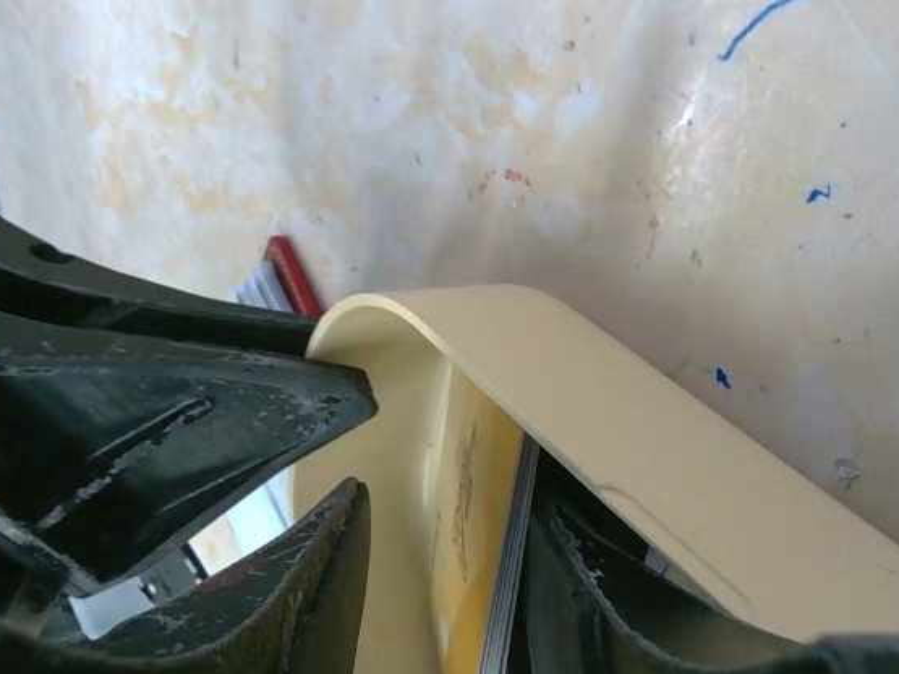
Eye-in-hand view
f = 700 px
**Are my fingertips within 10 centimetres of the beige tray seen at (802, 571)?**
Yes

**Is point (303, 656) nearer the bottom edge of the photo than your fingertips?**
Yes

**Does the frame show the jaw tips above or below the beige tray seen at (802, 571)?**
Above

